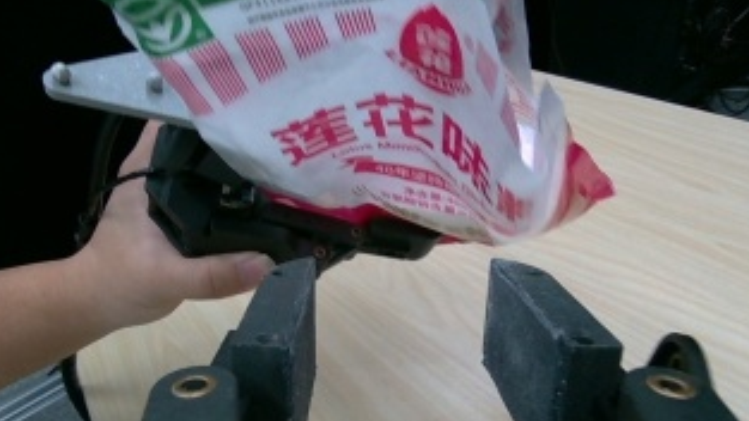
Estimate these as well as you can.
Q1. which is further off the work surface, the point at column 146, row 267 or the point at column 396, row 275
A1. the point at column 146, row 267

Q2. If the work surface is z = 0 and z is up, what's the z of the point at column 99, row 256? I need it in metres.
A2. approx. 0.149m

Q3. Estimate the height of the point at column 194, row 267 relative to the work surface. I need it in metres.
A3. approx. 0.147m

